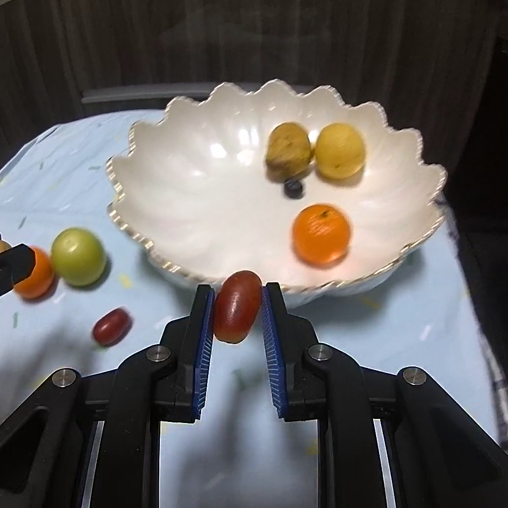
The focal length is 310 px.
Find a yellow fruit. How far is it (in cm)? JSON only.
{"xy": [340, 150], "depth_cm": 28.0}
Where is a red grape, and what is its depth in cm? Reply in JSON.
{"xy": [236, 306], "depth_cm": 11.0}
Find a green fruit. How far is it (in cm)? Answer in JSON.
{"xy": [77, 258], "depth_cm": 21.7}
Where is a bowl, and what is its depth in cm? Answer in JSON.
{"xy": [181, 185], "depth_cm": 30.7}
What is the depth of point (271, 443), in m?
0.149
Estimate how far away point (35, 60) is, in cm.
63.8
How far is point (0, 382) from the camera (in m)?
0.164
